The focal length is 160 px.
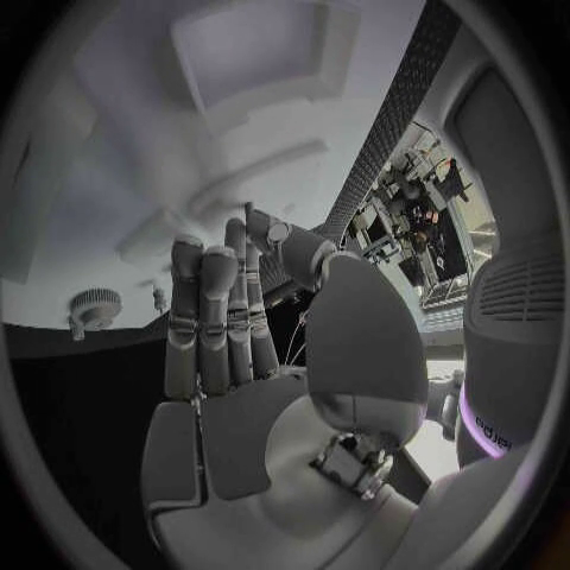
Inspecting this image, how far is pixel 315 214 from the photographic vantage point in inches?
8.64

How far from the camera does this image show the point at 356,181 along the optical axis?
0.626 feet

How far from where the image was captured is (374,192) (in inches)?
77.57

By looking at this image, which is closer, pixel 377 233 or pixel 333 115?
pixel 333 115

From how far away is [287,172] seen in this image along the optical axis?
0.114 metres

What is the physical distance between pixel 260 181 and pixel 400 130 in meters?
0.171

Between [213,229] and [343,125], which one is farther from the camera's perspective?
[213,229]

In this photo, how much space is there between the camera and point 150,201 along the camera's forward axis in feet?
0.241

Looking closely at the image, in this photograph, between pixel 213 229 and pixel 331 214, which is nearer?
pixel 213 229

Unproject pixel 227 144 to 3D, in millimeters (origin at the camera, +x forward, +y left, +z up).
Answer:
(75, 31, 63)

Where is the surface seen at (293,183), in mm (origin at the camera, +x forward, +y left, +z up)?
(131, -10, 70)

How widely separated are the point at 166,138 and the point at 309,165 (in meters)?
0.106

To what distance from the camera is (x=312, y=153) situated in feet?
0.360

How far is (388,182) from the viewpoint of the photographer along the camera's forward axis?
190.1cm

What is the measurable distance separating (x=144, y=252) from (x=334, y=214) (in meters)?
0.272

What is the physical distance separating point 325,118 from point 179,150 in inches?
3.63

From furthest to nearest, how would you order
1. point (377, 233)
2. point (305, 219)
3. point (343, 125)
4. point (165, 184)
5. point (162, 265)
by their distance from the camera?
point (377, 233) > point (305, 219) > point (162, 265) > point (343, 125) > point (165, 184)

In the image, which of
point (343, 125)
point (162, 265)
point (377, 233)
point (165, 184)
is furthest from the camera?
point (377, 233)

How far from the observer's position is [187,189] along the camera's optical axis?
0.085 meters

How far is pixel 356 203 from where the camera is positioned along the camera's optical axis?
0.275 m

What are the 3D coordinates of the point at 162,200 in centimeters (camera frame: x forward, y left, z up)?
(7.9, 7.6, 4.2)

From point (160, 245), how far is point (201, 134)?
0.270ft

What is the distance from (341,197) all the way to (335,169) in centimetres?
8.2
